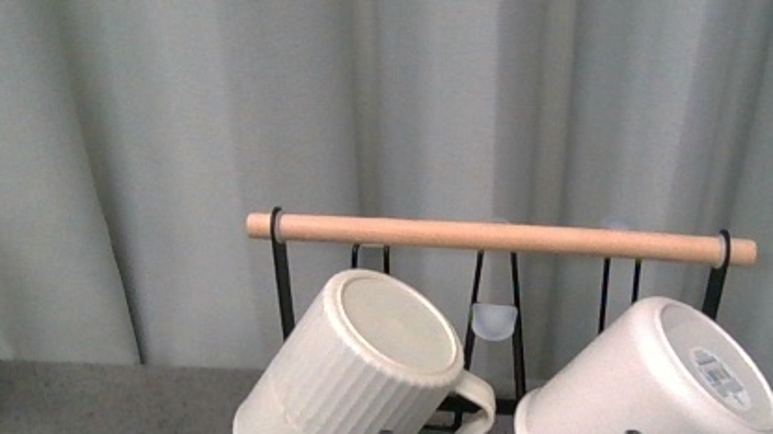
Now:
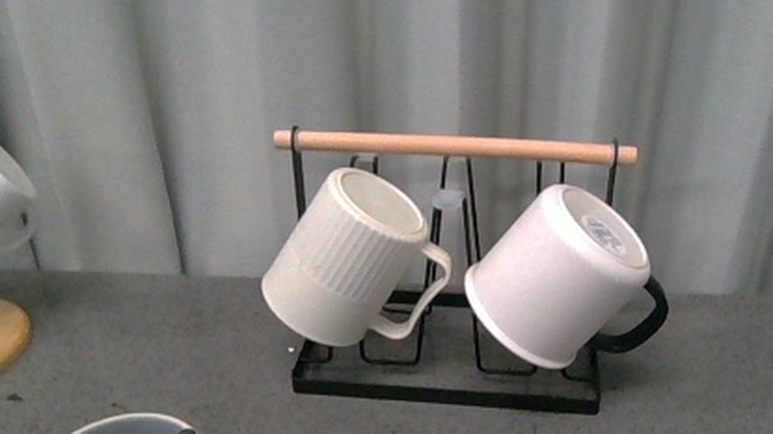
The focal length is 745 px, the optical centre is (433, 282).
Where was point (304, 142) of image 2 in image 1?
[289, 230]
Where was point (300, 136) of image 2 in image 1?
[284, 222]
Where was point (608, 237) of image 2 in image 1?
[725, 381]
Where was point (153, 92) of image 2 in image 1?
[94, 143]
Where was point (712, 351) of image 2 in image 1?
out of view
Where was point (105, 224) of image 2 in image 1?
[39, 307]
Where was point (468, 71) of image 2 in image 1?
[505, 119]
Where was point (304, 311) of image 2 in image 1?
out of view
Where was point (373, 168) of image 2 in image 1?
[384, 262]
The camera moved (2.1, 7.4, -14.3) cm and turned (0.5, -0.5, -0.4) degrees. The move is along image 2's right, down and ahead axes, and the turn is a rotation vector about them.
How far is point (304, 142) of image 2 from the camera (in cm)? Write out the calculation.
Same point in image 1: (289, 230)
Lens distortion: small
With the camera's turn undone = (289, 230) rotated by (-0.5, 0.5, 0.4) degrees = (296, 236)
Parallax in y = 236 - 142 = 94 px
Pixels from centre = 236 - 282 = -46 px
Depth = (focal length × move down - pixels from centre × move ahead) / parallax = (745 × 7.4 - (-46) × (-14.3)) / 94 = (5513 - 657.8) / 94 = 4855.2 / 94 = 51.7 cm
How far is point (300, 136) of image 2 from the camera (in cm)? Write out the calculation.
Same point in image 1: (284, 222)
Lens distortion: small
With the camera's turn undone = (284, 222) rotated by (-0.5, 0.5, 0.4) degrees = (291, 228)
Parallax in y = 228 - 136 = 92 px
Pixels from centre = 228 - 282 = -54 px
Depth = (focal length × move down - pixels from centre × move ahead) / parallax = (745 × 7.4 - (-54) × (-14.3)) / 92 = (5513 - 772.2) / 92 = 4740.8 / 92 = 51.5 cm
